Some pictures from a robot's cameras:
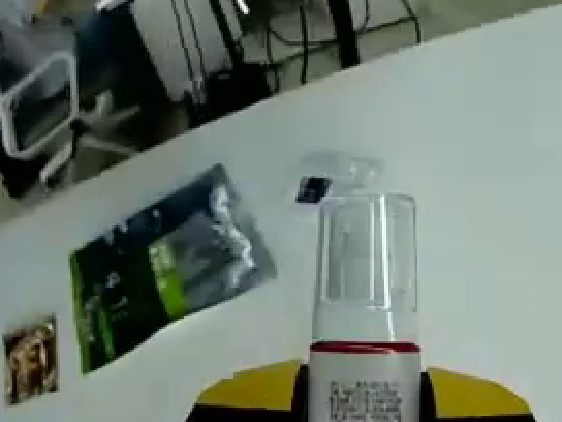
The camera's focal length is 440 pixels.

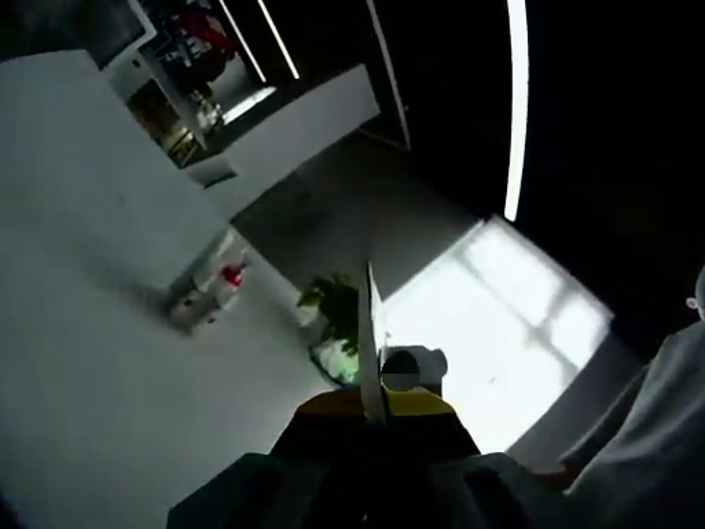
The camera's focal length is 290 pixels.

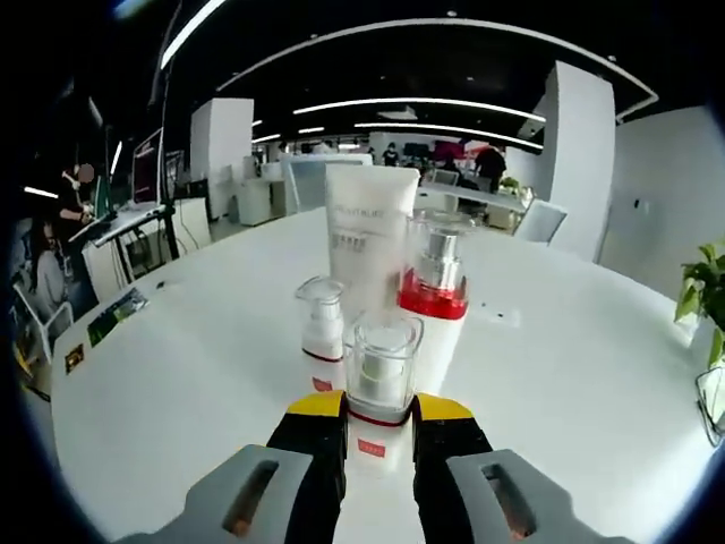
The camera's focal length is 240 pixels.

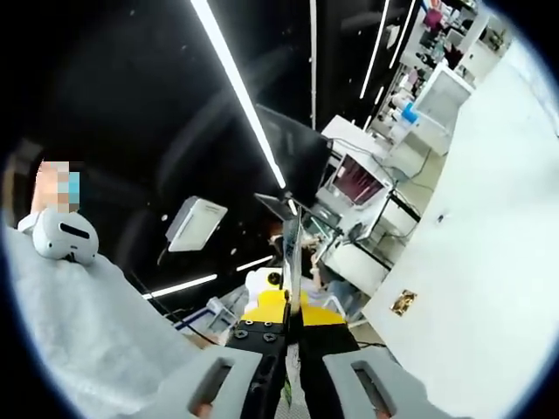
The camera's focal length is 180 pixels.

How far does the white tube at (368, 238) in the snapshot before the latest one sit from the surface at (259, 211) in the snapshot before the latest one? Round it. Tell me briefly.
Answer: Around 3.8 m, point to point.
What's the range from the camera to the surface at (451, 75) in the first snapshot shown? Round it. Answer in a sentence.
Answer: Its depth is about 0.3 m.
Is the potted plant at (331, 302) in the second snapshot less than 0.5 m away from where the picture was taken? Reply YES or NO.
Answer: NO
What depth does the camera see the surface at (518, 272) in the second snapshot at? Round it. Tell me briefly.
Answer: Looks like 2.5 m.
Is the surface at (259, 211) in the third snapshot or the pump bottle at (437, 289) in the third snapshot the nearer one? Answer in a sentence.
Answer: The closer one is the pump bottle at (437, 289) in the third snapshot.
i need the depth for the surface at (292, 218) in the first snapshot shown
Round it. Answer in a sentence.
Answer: It's 0.3 m away.
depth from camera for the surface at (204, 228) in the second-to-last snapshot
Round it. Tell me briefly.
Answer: Somewhere near 1.6 m.
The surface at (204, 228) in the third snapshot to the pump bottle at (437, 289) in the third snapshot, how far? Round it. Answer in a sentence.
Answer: The distance is about 2.2 m.
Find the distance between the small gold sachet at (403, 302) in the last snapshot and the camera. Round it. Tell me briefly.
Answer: Somewhere near 0.3 m.
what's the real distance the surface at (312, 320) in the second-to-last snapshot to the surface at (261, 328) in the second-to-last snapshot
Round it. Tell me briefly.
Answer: Close to 0.2 m.
